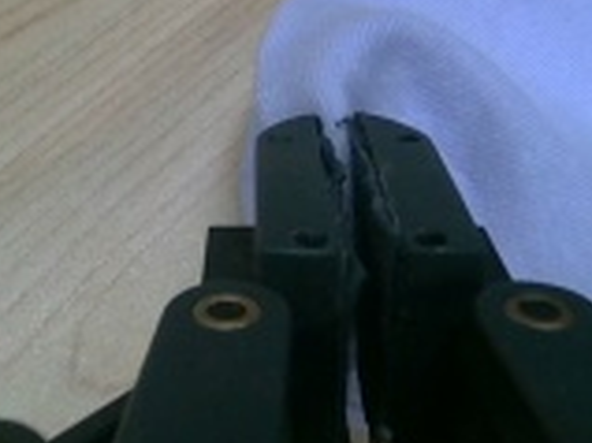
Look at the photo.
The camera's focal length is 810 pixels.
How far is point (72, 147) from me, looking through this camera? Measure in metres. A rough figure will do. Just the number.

0.14

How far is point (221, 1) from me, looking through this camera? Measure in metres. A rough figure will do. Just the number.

0.15

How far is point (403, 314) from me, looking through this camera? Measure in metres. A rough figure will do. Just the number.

0.08

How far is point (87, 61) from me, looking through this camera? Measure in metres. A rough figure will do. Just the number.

0.14

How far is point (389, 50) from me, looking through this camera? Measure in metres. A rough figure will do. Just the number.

0.12

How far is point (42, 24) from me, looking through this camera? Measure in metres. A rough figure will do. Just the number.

0.14

